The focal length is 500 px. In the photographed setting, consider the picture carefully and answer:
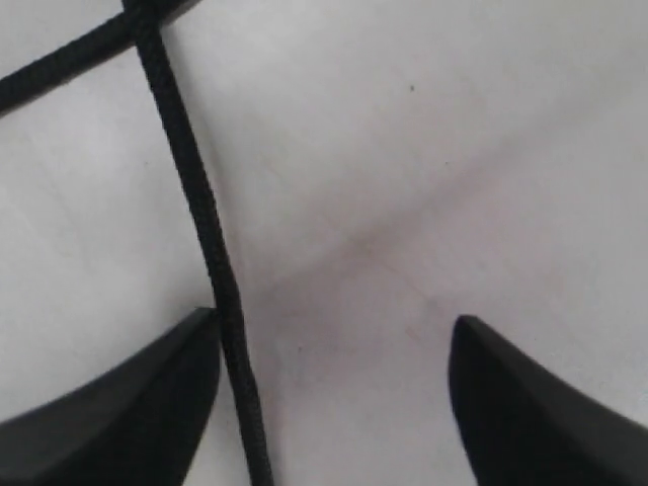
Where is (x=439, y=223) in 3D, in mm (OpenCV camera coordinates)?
(33, 0, 144)

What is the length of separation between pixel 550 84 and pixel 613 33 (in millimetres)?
20

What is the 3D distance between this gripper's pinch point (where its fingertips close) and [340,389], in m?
0.040

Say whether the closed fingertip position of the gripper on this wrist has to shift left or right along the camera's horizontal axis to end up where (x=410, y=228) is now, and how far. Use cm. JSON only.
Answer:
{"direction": "right", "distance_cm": 2.3}

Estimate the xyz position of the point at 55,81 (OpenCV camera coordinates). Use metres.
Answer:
(-0.067, -0.035, 0.126)

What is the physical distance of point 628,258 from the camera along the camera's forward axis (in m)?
0.150

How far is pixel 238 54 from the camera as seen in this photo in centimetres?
12.9

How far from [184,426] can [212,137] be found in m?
0.072

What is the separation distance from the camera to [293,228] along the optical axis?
0.463ft

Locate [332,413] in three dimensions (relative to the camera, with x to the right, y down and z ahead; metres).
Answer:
(0.003, 0.060, 0.157)

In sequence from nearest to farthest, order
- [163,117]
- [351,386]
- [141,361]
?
[141,361] < [163,117] < [351,386]

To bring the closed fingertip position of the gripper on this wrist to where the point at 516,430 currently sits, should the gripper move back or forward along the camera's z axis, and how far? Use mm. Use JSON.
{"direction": "back", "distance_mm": 36}

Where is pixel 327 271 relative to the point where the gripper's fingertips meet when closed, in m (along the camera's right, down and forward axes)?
(0.000, -0.019, 0.025)

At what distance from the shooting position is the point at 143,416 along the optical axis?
0.249 feet

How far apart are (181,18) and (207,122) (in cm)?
2.6

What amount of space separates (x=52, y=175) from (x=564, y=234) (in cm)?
14.4

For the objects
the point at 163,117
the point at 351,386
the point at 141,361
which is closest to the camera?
the point at 141,361

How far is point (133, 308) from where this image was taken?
144 mm

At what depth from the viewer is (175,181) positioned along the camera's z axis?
0.136m

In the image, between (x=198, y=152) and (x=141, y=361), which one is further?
(x=198, y=152)

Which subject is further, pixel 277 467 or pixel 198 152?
pixel 277 467

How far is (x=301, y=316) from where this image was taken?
0.148 meters

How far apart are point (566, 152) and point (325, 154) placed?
6.7 centimetres

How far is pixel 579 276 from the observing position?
15.0cm

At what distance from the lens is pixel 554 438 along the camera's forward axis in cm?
7.1

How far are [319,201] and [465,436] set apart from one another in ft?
0.225
